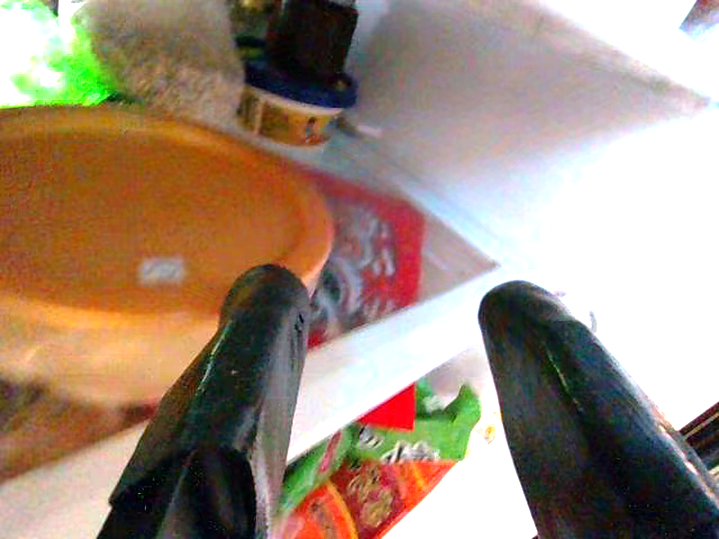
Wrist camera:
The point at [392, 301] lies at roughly 25.9 cm from the camera.
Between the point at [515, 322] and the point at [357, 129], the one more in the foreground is the point at [515, 322].
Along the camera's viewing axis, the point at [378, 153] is 40.4 cm out.
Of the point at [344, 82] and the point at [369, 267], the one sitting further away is the point at [344, 82].
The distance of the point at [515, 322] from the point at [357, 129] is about 35.8 cm.
